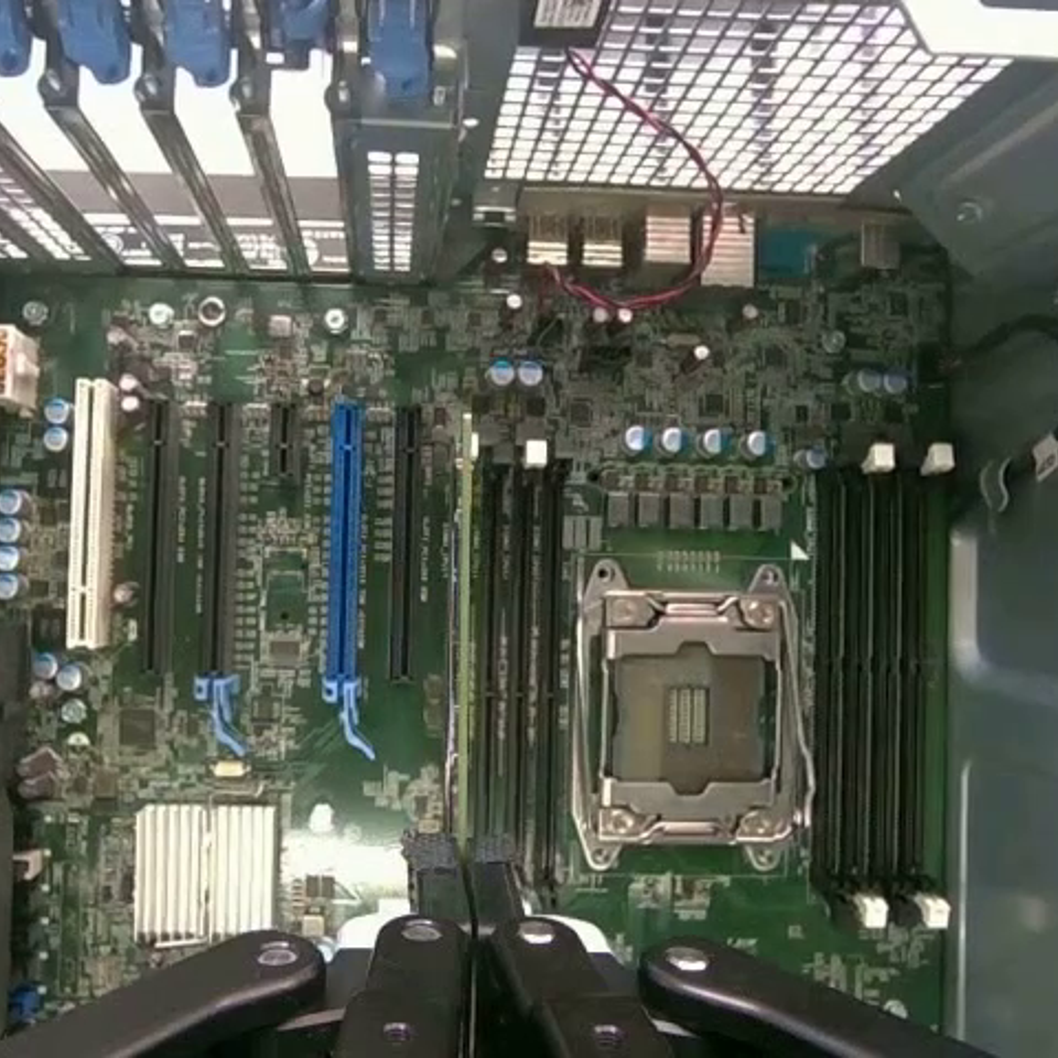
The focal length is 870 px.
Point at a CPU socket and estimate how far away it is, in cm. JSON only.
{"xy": [691, 754], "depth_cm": 29.1}
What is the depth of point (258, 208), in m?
0.237
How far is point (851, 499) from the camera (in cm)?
29.4
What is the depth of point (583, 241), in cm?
28.3
